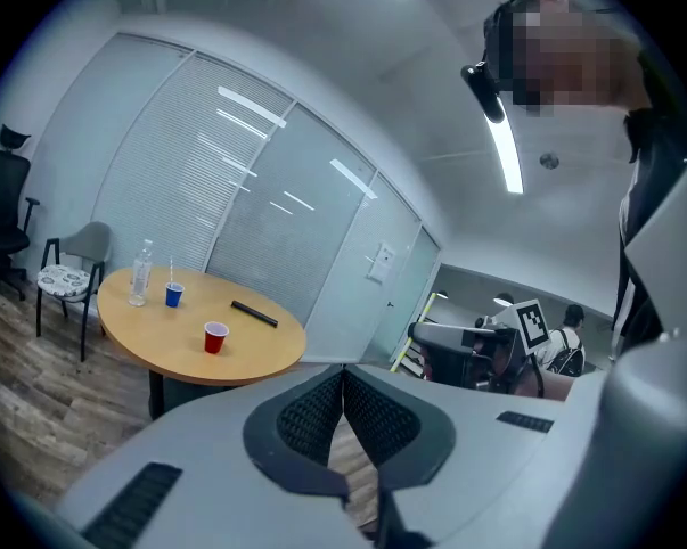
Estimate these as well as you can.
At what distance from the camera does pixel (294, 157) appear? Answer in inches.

I'd estimate 51.8 inches.

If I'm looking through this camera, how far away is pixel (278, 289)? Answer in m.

1.544 metres, roughly.

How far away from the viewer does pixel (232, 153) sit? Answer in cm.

105.1 centimetres from the camera.

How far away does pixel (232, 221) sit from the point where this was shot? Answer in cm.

I'd estimate 119.8 centimetres.

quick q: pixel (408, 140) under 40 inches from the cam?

nope

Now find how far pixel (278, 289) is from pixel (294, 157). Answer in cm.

That's roughly 120.8 centimetres.

